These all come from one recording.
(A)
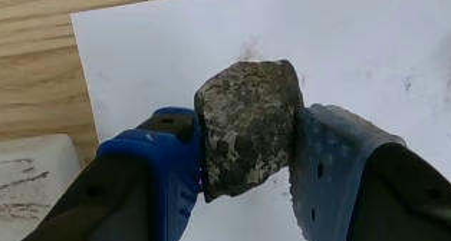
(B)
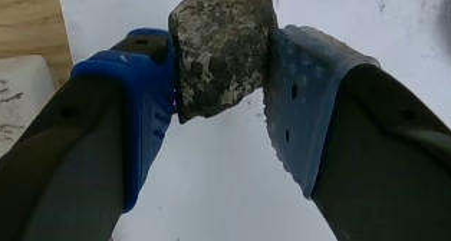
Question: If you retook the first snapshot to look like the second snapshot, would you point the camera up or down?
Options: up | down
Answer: down

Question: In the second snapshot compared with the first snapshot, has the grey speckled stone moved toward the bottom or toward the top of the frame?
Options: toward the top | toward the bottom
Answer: toward the top

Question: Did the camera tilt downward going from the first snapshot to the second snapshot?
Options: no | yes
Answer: yes

